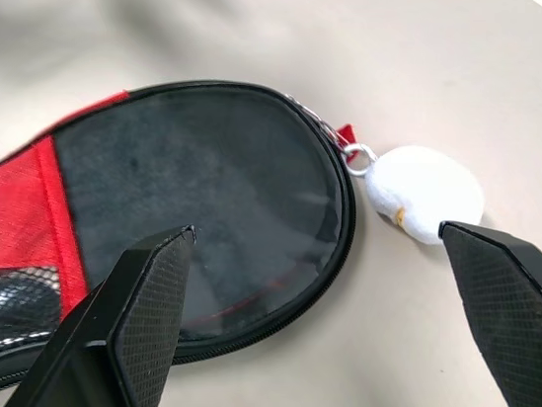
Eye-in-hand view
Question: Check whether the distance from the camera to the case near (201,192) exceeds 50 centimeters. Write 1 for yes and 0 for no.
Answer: 0

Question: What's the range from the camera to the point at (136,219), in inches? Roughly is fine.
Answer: 8 inches or so.

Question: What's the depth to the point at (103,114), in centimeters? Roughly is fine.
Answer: About 24 centimeters from the camera.

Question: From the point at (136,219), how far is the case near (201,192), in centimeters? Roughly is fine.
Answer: Roughly 4 centimeters in a straight line.

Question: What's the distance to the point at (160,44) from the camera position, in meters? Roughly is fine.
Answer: I'd say 0.29 meters.

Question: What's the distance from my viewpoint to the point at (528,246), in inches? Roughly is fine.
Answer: Approximately 3 inches.

